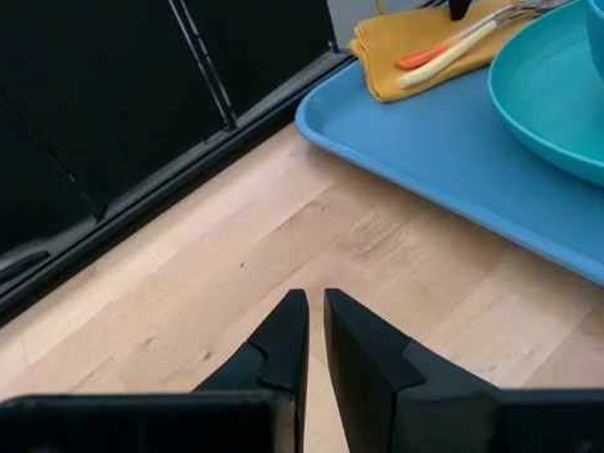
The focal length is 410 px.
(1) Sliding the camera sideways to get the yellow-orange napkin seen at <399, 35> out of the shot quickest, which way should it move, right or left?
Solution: left
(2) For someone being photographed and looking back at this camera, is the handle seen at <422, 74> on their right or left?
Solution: left
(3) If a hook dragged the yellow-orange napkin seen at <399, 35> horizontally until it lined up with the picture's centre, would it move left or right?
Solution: left
